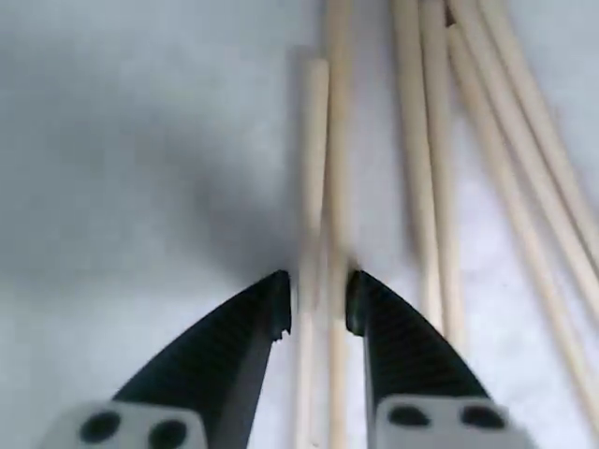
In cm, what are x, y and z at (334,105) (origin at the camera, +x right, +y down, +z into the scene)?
(0.7, -3.5, 12.5)

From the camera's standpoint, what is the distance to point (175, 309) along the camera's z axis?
0.141 metres

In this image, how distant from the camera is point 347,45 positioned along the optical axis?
0.120 meters

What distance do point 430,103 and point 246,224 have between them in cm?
6.7

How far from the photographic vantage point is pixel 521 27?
0.385 feet

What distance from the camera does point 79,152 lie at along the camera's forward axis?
0.124 m

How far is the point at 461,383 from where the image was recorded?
3.40 inches

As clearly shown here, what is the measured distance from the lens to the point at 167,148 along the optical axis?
12.6 cm

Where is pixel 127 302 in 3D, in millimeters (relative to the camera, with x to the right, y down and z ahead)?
(-60, 26, 139)

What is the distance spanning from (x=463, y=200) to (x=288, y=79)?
0.065 m

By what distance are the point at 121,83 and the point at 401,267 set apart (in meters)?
0.102

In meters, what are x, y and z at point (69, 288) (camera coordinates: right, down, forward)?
(-0.077, 0.020, 0.136)

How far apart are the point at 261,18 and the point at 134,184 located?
0.200 feet

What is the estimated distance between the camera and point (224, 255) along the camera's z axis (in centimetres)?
13.7

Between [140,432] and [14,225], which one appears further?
[14,225]

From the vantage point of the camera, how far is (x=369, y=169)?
0.131 metres

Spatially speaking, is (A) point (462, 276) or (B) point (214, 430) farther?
(A) point (462, 276)

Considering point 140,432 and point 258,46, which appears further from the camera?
point 258,46

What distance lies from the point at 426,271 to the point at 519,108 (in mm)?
57

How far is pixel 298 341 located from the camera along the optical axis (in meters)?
0.141

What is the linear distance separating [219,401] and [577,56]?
0.430 ft
